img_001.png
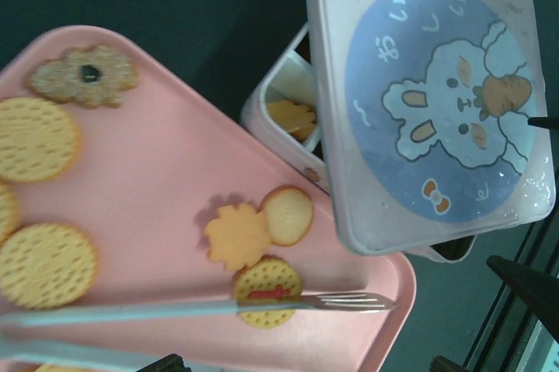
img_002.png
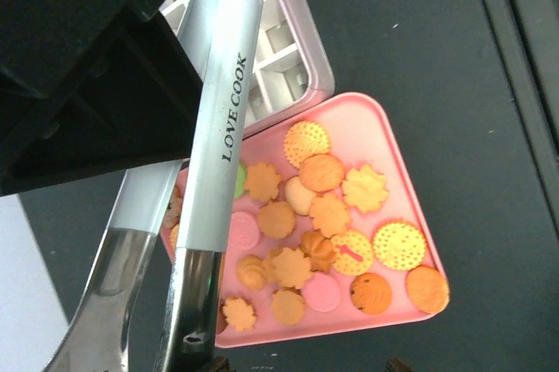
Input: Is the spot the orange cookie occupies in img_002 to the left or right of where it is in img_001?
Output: right
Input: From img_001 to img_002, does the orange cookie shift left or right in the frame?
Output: right
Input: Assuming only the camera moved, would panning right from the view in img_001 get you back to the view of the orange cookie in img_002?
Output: no
